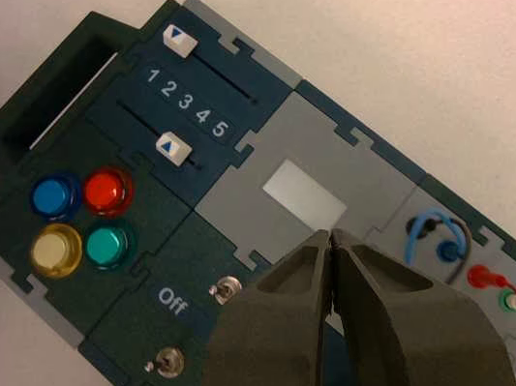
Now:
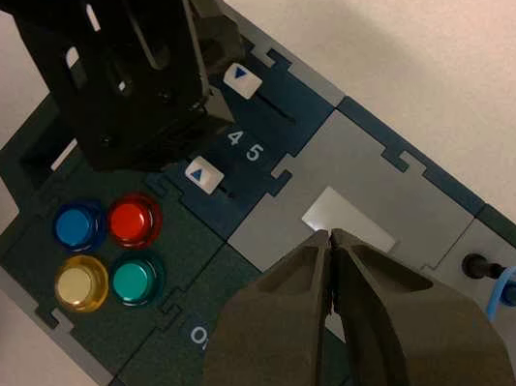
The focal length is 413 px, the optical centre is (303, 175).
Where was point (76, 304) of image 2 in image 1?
[51, 268]
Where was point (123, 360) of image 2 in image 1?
[94, 321]
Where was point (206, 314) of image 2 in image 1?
[174, 276]
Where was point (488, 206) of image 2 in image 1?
[429, 176]
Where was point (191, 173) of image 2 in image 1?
[161, 145]
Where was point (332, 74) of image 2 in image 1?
[296, 68]
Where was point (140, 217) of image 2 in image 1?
[113, 187]
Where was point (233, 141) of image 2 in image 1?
[201, 119]
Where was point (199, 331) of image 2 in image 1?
[167, 292]
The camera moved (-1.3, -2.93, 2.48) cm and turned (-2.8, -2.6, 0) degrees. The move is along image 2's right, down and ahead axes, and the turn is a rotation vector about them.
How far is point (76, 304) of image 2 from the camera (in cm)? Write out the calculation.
Same point in image 1: (51, 268)
Lens distortion: small
Without the rotation = (51, 268) rotated by (2.8, 2.6, 0) degrees = (78, 245)
Shift in y = 245 - 304 = -59 px
Pixels from centre = 245 - 175 = 70 px
Depth = (focal length * move down - pixels from centre * move ahead) / shift = (413 * (-2.93) - 70 * 2.48) / (-59) = (-1210.09 - 173.6) / (-59) = -1383.69 / (-59) = 23.5 cm
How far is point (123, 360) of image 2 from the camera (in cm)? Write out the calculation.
Same point in image 1: (94, 321)
Lens distortion: small
Without the rotation = (94, 321) rotated by (2.8, 2.6, 0) degrees = (120, 296)
Shift in y = 296 - 360 = -64 px
Pixels from centre = 296 - 175 = 121 px
Depth = (focal length * move down - pixels from centre * move ahead) / shift = (413 * (-2.93) - 121 * 2.48) / (-64) = (-1210.09 - 300.08) / (-64) = -1510.17 / (-64) = 23.6 cm
